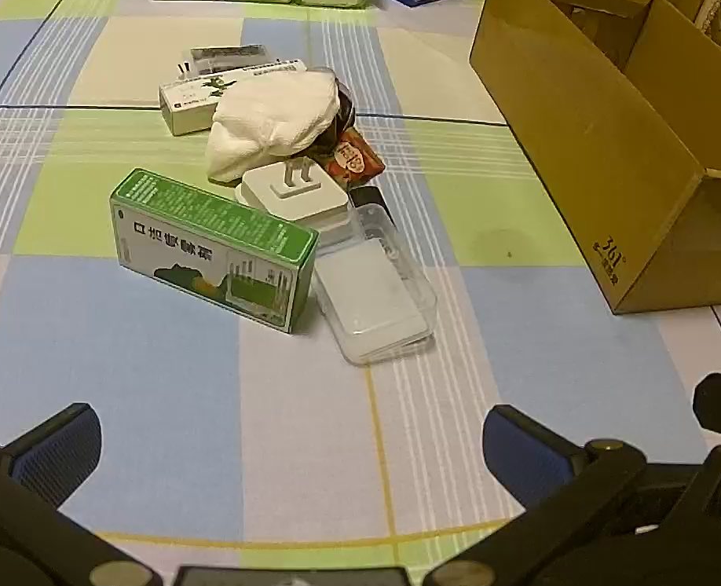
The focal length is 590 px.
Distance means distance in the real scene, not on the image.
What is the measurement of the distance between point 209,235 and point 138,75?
0.27 m

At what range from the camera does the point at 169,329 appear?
0.32 metres

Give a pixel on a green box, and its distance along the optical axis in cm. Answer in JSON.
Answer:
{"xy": [214, 248], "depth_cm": 30.2}

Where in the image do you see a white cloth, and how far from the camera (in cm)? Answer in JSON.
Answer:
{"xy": [273, 119], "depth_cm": 38.3}

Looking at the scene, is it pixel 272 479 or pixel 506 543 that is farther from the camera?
pixel 272 479

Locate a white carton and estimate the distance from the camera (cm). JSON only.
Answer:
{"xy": [191, 99], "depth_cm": 43.0}

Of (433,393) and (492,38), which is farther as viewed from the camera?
(492,38)

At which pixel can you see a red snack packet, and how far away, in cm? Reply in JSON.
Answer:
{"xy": [357, 158], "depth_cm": 42.8}

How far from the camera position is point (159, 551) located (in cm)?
24.4

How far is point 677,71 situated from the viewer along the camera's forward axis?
546 millimetres

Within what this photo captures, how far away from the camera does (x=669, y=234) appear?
0.34 m

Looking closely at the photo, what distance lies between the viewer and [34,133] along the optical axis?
1.335ft

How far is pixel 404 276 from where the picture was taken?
0.38 meters

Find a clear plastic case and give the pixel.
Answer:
(375, 291)

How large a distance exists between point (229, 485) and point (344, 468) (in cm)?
5.8

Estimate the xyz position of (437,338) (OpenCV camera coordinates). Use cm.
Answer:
(4.7, 2.7, 35.6)

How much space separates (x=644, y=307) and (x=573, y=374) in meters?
0.09

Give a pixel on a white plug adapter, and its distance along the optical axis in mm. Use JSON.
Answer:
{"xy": [297, 193], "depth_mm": 372}

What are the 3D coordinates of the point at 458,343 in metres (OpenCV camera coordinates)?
(0.060, 0.031, 0.356)

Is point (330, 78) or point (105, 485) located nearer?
point (105, 485)

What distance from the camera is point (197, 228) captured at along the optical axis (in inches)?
11.73

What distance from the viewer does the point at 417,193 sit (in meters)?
0.44

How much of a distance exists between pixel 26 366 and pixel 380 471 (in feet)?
0.66
